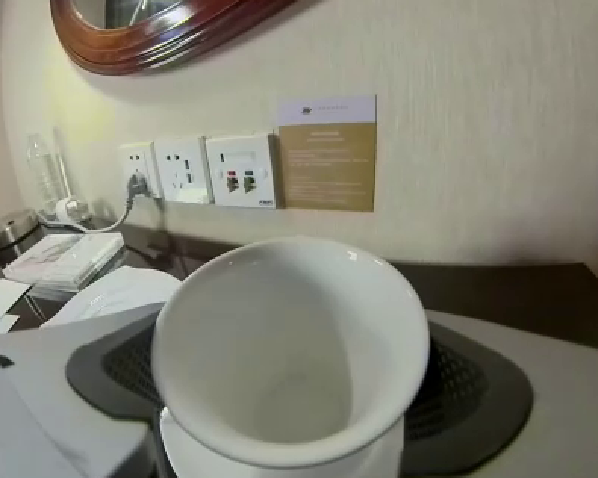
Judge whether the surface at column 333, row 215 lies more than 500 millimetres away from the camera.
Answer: Nope
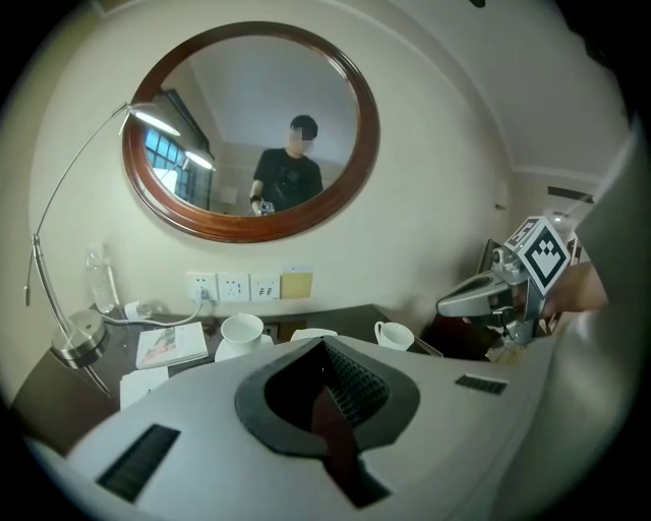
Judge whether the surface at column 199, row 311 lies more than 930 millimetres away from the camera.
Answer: Nope
